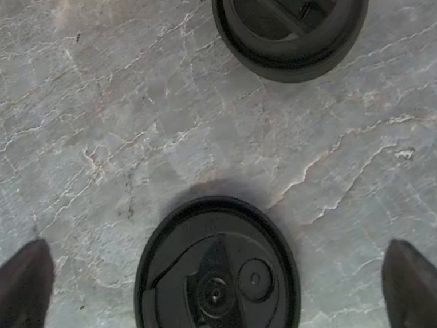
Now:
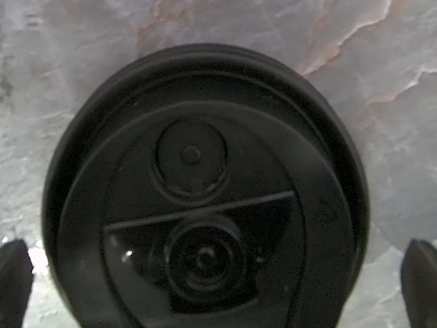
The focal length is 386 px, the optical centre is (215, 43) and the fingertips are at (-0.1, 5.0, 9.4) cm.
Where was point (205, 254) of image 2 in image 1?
[215, 295]
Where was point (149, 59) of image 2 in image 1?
[194, 200]
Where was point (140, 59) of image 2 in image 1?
[189, 200]
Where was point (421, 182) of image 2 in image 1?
[332, 271]
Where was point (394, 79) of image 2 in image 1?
[311, 212]
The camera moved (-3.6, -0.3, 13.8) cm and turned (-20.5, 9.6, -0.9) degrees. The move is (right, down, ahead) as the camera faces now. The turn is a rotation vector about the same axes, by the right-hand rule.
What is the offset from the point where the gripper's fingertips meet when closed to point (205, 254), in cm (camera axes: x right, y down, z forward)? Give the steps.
Match in image 1: (215, 295)
Lens distortion: small, but non-square pixels can throw off triangulation
Depth by eye ≈ 9.0 cm
Right of the camera ≈ -0.2 cm
Down from the camera ≈ 4.6 cm
Offset = (right, down, depth) − fingertips = (-0.2, 4.6, 9.0) − (-0.1, 5.0, 9.4) = (-0.1, -0.4, -0.4) cm
Would closing now pinch that exact spot? yes
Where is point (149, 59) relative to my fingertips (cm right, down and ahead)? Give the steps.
Match in image 1: (194, 200)
Lens distortion: small, but non-square pixels can throw off triangulation
Depth by eye ≈ 10.1 cm
Right of the camera = (x − centre x) × depth / focal length = (149 − 215) × 10.1 / 386 = -1.7 cm
Down from the camera = (y − centre y) × depth / focal length = (59 − 43) × 10.1 / 386 = 0.4 cm
Offset = (right, down, depth) − fingertips = (-1.7, 0.4, 10.1) − (-0.1, 5.0, 9.4) = (-1.6, -4.6, 0.7) cm
Would closing now pinch that exact spot? no
